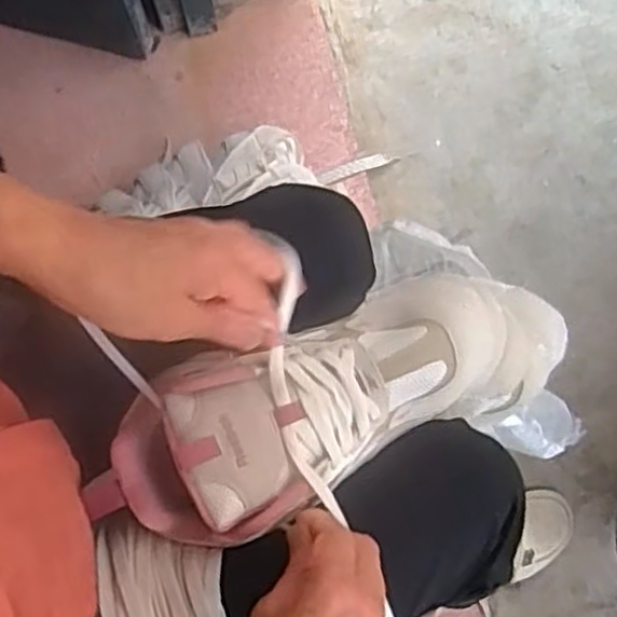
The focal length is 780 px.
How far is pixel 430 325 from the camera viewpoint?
456mm

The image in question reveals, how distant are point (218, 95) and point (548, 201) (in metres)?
0.451

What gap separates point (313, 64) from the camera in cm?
98.5

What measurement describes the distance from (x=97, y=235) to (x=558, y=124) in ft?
2.823

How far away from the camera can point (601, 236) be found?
1016 mm

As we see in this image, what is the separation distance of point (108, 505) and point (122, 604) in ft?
0.173

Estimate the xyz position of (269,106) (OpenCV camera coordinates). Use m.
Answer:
(-0.049, -0.254, 0.972)

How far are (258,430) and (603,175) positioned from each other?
803mm

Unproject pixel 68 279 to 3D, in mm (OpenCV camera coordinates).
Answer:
(-102, -12, 335)

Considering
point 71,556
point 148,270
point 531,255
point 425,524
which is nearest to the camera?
point 148,270

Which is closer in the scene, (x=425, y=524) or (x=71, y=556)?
(x=71, y=556)

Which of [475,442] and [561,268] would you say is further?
[561,268]

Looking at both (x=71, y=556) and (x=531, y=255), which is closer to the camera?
(x=71, y=556)

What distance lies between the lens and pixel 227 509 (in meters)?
0.406

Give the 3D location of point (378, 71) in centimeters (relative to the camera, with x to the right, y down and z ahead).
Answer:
(9.4, -31.8, 103.1)

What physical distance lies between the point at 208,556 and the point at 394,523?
108 mm

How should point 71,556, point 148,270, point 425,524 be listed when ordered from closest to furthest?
point 148,270
point 71,556
point 425,524

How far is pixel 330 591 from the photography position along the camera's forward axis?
14.08 inches

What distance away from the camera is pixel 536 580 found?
0.891m

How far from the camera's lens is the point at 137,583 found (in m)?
0.435

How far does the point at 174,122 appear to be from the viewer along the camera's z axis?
96.3 centimetres

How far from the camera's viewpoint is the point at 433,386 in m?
0.458

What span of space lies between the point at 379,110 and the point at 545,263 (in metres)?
0.295
